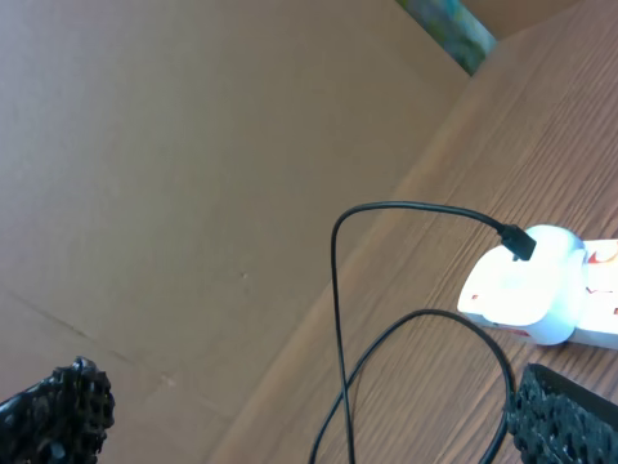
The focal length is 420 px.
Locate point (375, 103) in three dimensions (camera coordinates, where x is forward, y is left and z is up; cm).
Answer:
(64.7, -10.4, 19.9)

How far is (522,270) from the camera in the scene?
247 millimetres

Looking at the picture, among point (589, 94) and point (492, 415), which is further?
point (589, 94)

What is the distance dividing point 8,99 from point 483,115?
24.50 inches

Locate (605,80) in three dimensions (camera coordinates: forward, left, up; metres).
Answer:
(0.377, -0.275, 0.140)

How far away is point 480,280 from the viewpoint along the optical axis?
322 mm

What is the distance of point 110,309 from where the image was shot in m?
0.594

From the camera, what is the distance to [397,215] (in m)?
0.589

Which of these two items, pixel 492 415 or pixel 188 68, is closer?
pixel 492 415

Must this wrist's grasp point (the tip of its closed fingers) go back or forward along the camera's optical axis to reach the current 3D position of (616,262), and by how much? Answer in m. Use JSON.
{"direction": "forward", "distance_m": 0.138}

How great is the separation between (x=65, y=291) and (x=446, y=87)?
649mm

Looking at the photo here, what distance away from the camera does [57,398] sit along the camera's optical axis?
7.6 cm

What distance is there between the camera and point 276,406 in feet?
1.803

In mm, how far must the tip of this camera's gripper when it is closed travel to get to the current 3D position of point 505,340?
254

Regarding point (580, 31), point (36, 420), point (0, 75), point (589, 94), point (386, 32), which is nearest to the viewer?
point (36, 420)

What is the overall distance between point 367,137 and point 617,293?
470 millimetres

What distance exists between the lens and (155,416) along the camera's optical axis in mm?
619

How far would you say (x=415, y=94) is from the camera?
0.660 metres

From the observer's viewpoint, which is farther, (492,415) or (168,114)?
(168,114)

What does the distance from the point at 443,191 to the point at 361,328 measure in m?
0.196

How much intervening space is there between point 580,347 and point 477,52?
58.9 centimetres

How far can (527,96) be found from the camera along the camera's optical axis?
48.5 cm

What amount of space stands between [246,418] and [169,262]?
252 millimetres

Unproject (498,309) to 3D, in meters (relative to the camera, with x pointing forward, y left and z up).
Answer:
(0.253, -0.116, -0.048)

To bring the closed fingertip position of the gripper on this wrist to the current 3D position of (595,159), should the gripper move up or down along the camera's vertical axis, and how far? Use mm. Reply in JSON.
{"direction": "up", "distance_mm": 93}

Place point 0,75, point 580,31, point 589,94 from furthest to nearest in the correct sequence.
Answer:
point 0,75, point 580,31, point 589,94

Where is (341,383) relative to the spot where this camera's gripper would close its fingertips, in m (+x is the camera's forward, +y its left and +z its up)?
(0.357, -0.034, -0.129)
